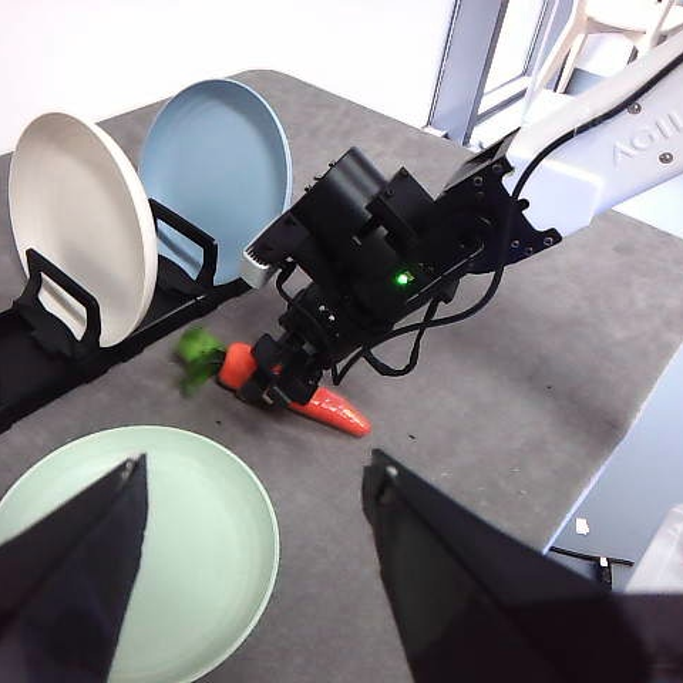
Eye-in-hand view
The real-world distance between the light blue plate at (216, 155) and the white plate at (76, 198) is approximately 15.5 centimeters.
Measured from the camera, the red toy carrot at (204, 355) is 57.1 centimeters away.
